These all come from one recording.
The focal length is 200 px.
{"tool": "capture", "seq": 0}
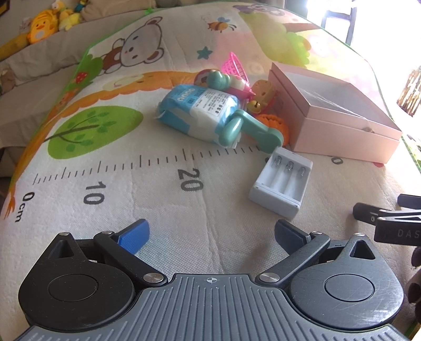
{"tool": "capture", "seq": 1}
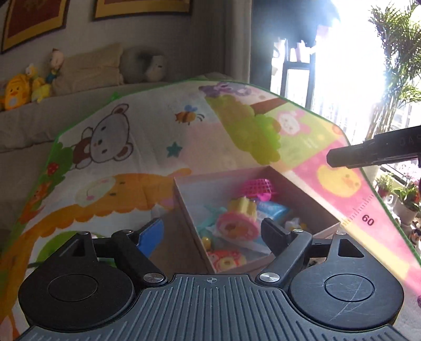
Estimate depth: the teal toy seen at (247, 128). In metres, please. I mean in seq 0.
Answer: 0.226m
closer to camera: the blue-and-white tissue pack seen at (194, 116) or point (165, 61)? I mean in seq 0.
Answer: The blue-and-white tissue pack seen at (194, 116)
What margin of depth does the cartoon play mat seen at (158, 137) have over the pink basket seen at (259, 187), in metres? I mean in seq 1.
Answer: 0.211m
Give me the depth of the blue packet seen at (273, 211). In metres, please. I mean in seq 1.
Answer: 0.293m
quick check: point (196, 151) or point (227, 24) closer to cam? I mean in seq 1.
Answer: Point (196, 151)
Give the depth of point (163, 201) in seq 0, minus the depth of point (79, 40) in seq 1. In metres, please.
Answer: -0.705m
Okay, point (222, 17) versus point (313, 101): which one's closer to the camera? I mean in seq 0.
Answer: Point (313, 101)
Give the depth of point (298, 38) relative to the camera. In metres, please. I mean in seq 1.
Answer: 1.429m
